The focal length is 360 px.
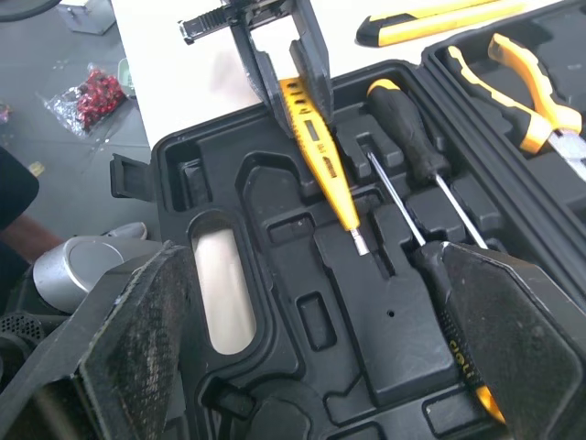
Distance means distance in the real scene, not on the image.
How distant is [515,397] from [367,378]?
0.104 meters

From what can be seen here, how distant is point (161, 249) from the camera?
86mm

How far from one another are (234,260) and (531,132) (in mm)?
193

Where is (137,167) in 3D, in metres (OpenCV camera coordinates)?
(-0.099, -0.034, 0.225)

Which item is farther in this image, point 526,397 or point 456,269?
point 456,269

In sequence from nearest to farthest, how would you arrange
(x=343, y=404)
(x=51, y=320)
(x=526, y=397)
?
(x=526, y=397) < (x=343, y=404) < (x=51, y=320)

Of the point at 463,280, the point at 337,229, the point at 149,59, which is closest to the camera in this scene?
the point at 463,280

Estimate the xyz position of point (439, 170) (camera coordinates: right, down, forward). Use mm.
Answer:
(84, -30, 211)

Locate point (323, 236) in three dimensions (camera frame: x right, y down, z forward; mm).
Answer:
(16, 8, 201)

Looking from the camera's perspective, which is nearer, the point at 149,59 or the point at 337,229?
the point at 337,229

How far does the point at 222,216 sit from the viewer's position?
8.45 inches

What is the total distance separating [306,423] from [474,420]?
7.5 centimetres

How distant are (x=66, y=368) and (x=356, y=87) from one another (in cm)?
24.5

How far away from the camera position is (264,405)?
0.545 ft

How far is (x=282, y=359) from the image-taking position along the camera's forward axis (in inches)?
6.87

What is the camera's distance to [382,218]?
203 mm

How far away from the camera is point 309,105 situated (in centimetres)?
23.3

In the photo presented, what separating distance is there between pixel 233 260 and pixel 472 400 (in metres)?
0.144

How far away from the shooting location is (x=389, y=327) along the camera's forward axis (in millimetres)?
175

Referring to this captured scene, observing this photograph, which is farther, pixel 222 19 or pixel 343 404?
pixel 222 19

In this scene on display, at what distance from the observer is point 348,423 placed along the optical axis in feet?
0.536

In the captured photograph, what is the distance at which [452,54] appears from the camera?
24.6cm

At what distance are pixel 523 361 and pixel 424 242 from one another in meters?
0.131
